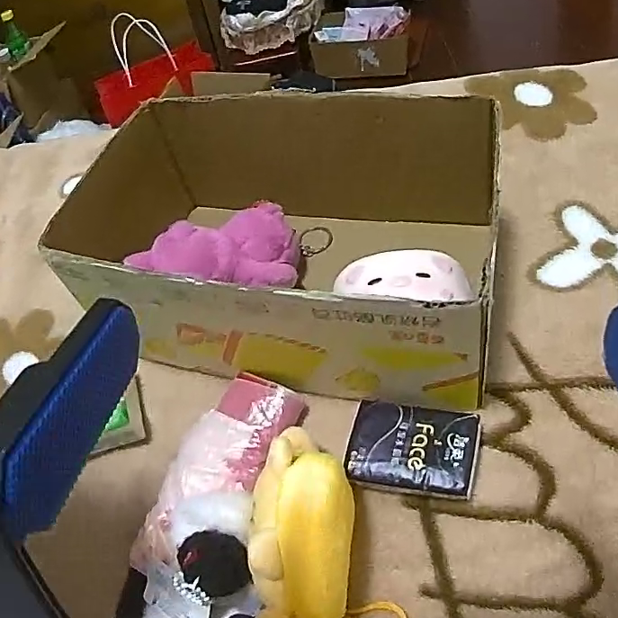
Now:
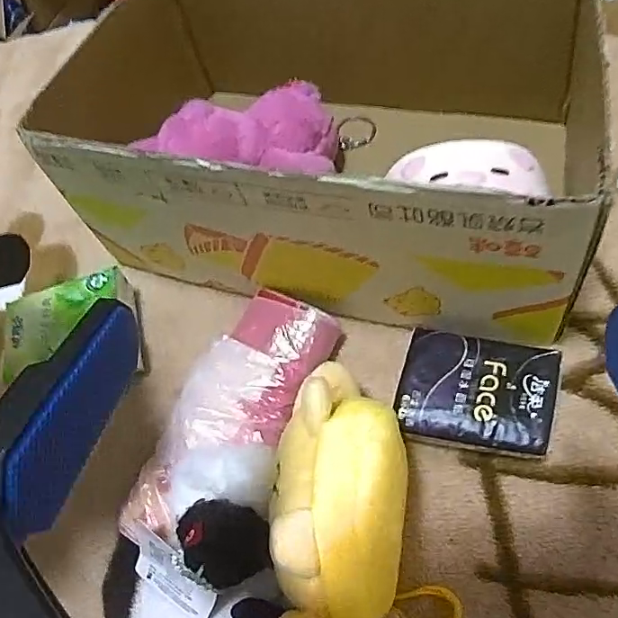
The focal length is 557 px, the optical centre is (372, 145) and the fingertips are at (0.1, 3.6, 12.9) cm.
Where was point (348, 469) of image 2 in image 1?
[303, 502]
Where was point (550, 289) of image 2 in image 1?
[459, 367]
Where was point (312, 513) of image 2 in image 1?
[277, 531]
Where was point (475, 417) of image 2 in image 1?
[409, 467]
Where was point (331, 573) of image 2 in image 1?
[293, 578]
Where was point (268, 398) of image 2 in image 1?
[247, 457]
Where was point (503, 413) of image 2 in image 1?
[431, 463]
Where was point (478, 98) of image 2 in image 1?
[415, 209]
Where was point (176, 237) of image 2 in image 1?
[170, 333]
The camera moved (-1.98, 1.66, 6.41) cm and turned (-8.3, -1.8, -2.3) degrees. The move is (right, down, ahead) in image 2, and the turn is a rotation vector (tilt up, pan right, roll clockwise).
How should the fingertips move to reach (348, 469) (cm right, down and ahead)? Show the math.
In image 1: (303, 502)
Lens distortion: too large to triangulate
Depth by eye ~ 14.3 cm
Right of the camera ~ -0.7 cm
Down from the camera ~ 9.5 cm
From the fingertips = (right, down, depth) - fingertips = (-0.7, 9.5, 14.3) - (0.1, 3.6, 12.9) = (-0.8, 5.9, 1.4) cm
Is that point where the fingertips would close? no
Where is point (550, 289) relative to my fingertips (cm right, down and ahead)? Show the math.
In image 1: (459, 367)
Lens distortion: noticeable, but triangulation still works here
Without the rotation = (459, 367) rotated by (8.3, 1.8, 2.3) degrees = (466, 282)
Disparity in x = 466 - 550 = -84 px
Pixels from centre = 466 - 372 = 94 px
Depth = (focal length * move right - pixels from centre * move ahead) / disparity = (557 * (-1.98) - 94 * 6.41) / (-84) = (-1102.86 - 602.54) / (-84) = -1705.4 / (-84) = 20.3 cm
Right of the camera ~ 6.8 cm
Down from the camera ~ 5.5 cm
From the fingertips = (right, down, depth) - fingertips = (6.8, 5.5, 20.3) - (0.1, 3.6, 12.9) = (6.7, 1.9, 7.4) cm
Is that point where the fingertips would close? no
